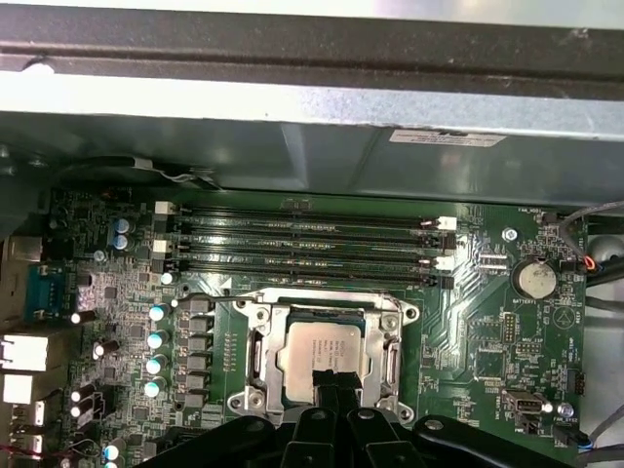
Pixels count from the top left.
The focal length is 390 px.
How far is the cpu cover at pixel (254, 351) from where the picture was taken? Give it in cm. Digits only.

21

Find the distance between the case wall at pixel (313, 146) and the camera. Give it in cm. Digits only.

12

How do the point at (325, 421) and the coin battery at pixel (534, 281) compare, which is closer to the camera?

point at (325, 421)

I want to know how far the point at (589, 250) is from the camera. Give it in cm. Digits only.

23

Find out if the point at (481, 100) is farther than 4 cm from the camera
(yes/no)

yes

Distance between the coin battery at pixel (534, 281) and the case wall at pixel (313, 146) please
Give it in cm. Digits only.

15

